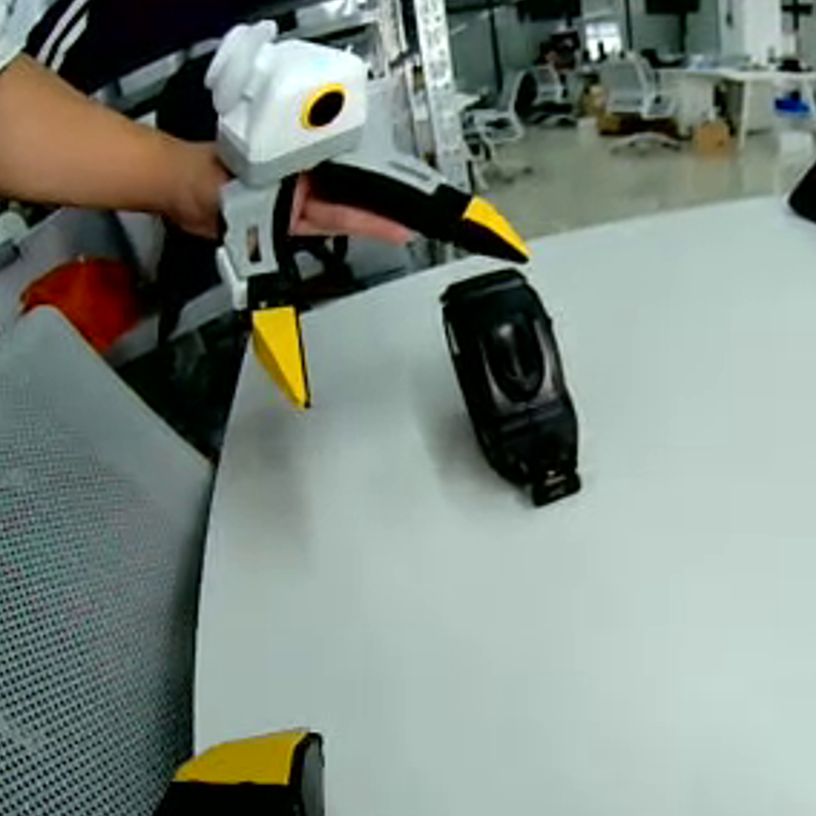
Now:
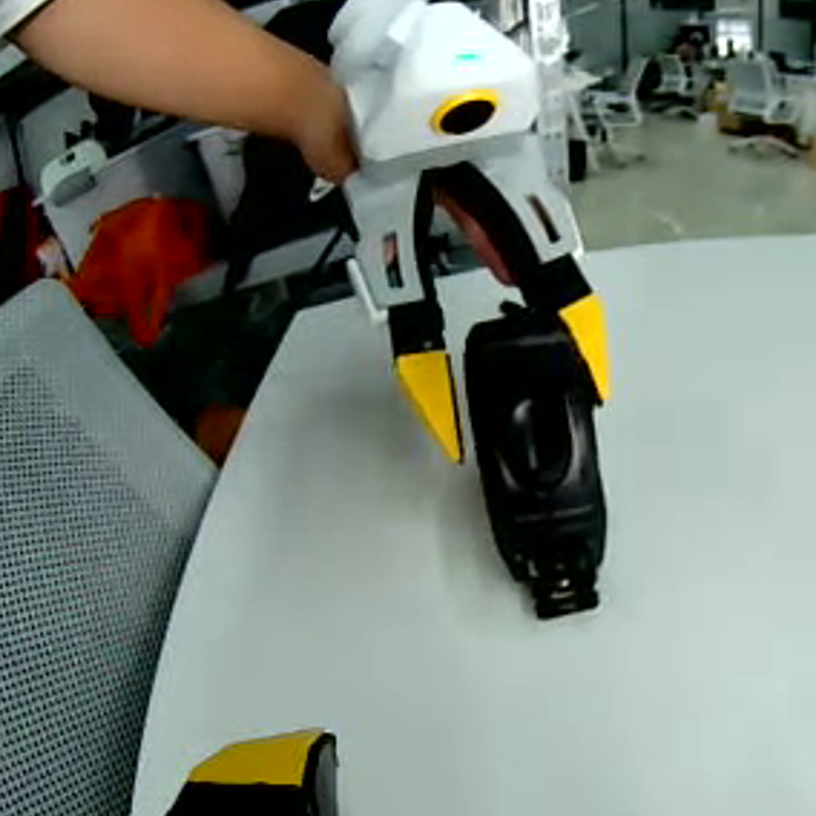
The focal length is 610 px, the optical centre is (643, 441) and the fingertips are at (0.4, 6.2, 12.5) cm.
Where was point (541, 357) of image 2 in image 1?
[509, 297]
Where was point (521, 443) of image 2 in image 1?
[506, 357]
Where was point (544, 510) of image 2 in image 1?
[527, 416]
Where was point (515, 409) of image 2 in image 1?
[500, 329]
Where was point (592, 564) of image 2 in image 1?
[571, 455]
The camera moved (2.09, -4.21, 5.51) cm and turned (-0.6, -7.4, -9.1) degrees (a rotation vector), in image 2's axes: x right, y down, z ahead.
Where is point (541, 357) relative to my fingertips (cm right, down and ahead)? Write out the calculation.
In image 1: (509, 297)
Lens distortion: small
With the camera's turn undone = (509, 297) rotated by (0.6, 7.4, 9.1) degrees = (614, 280)
Disparity in y = 280 − 357 = -77 px
Pixels from centre = 280 − 441 = -161 px
Depth = (focal length × move down − pixels from centre × move ahead) ÷ disparity = (610 × (-4.21) − (-161) × 5.51) ÷ (-77) = (-2568.1 − (-887.11)) ÷ (-77) = -1680.99 ÷ (-77) = 21.8 cm
Right of the camera = (x − centre x) × depth ÷ focal length = (541 − 643) × 21.8 ÷ 610 = -3.6 cm
Down from the camera = (y − centre y) × depth ÷ focal length = (357 − 441) × 21.8 ÷ 610 = -3.0 cm
From the fingertips = (right, down, depth) − fingertips = (-3.6, -3.0, 21.8) − (0.4, 6.2, 12.5) = (-4.0, -9.2, 9.3) cm
Between the fingers? no
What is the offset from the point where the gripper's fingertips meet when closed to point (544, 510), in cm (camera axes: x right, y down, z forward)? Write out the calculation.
In image 1: (527, 416)
Lens distortion: small
With the camera's turn undone = (527, 416) rotated by (0.6, 7.4, 9.1) degrees = (613, 398)
Disparity in y = 398 − 510 = -112 px
Pixels from centre = 398 − 441 = -43 px
Depth = (focal length × move down − pixels from centre × move ahead) ÷ disparity = (610 × (-4.21) − (-43) × 5.51) ÷ (-112) = (-2568.1 − (-236.93)) ÷ (-112) = -2331.17 ÷ (-112) = 20.8 cm
Right of the camera = (x − centre x) × depth ÷ focal length = (544 − 643) × 20.8 ÷ 610 = -3.4 cm
Down from the camera = (y − centre y) × depth ÷ focal length = (510 − 441) × 20.8 ÷ 610 = 2.4 cm
From the fingertips = (right, down, depth) − fingertips = (-3.4, 2.4, 20.8) − (0.4, 6.2, 12.5) = (-3.8, -3.8, 8.3) cm
Between the fingers? no
